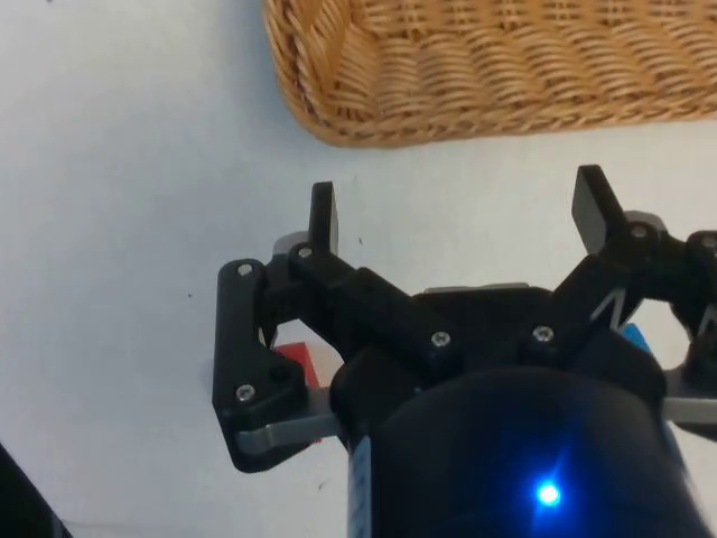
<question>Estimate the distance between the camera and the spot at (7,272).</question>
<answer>41.2 cm</answer>
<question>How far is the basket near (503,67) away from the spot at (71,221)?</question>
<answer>25.2 cm</answer>
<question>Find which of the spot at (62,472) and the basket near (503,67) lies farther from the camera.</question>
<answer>the spot at (62,472)</answer>
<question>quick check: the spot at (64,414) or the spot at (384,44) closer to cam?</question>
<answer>the spot at (384,44)</answer>
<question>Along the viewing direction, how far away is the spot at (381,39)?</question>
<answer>32.3 cm</answer>
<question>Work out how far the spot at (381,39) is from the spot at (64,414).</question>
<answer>35.1 cm</answer>
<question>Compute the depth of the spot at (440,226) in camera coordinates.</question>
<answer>40.9 cm</answer>
